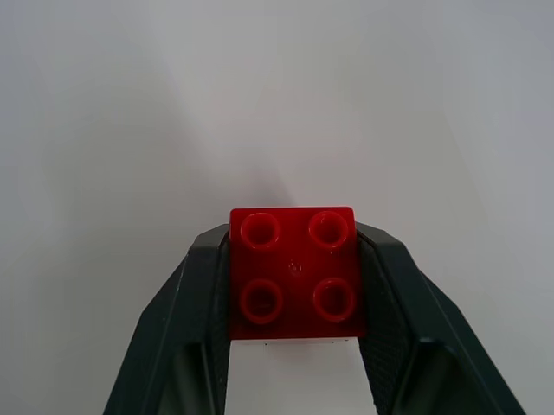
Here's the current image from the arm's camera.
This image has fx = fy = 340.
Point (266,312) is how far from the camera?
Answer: 8 cm.
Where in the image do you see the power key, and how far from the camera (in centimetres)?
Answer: Not in this picture.
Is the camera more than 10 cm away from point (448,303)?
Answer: No.
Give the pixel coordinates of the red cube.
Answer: (294,272)
